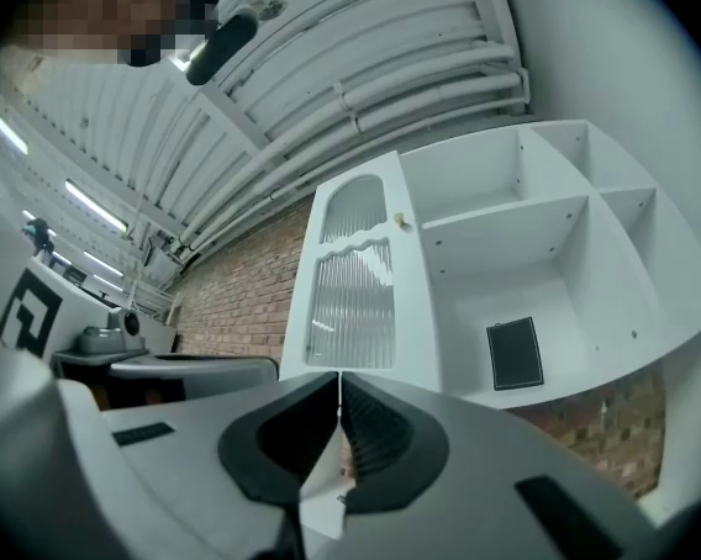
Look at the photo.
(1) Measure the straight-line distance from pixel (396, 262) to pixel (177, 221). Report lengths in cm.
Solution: 314.2 cm
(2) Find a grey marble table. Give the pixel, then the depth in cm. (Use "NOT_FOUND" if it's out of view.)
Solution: NOT_FOUND
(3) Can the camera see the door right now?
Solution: yes
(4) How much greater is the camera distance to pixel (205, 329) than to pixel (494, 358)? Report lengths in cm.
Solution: 98.1 cm
